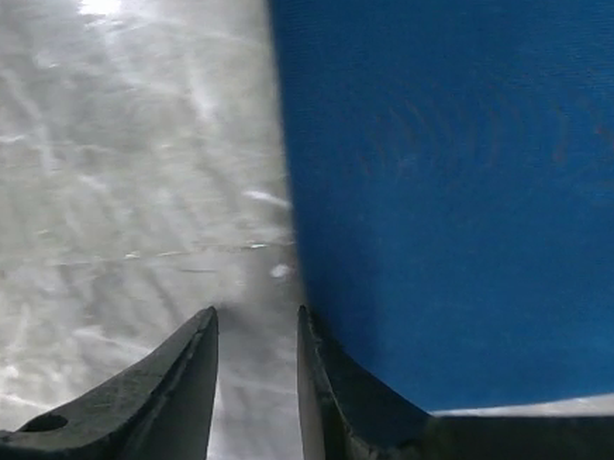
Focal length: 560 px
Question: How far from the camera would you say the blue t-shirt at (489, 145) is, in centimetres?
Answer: 13.3 cm.

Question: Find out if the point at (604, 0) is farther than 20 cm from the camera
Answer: No.

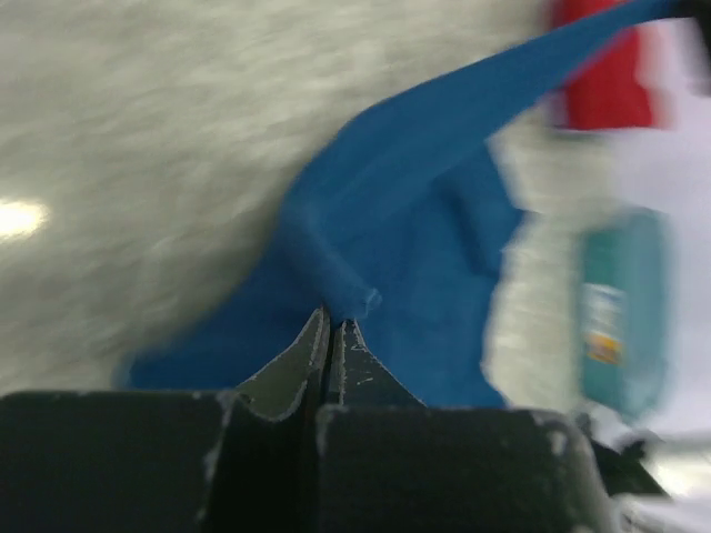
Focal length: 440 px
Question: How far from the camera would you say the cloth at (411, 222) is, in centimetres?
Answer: 48.6 cm.

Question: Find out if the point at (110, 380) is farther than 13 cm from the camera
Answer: Yes.

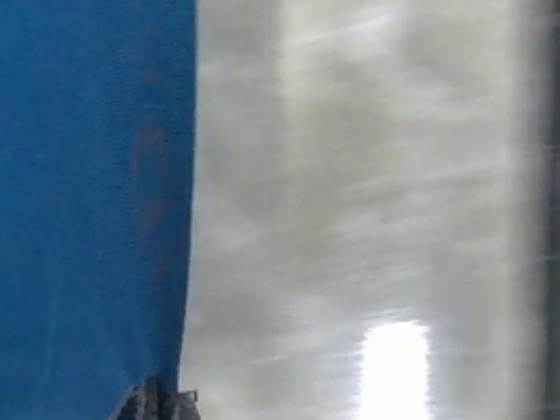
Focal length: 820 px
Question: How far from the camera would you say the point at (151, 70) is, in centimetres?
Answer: 26.2 cm.

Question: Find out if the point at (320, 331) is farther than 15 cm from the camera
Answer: Yes.

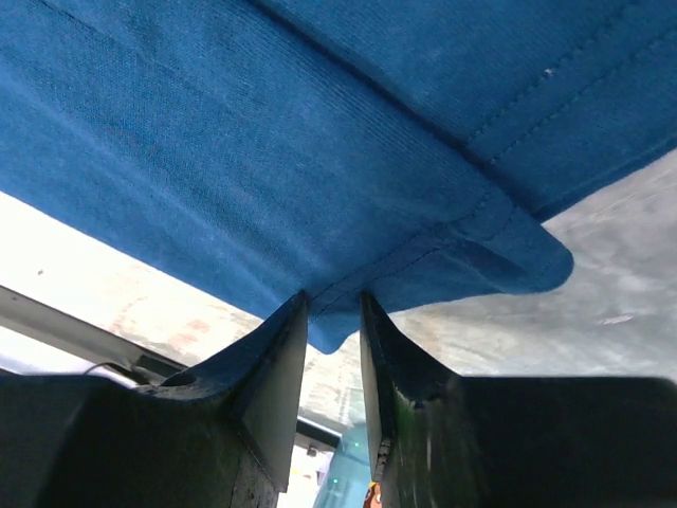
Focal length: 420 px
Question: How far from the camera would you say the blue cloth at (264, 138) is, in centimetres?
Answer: 9.7 cm.

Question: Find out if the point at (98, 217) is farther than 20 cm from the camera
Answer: No.

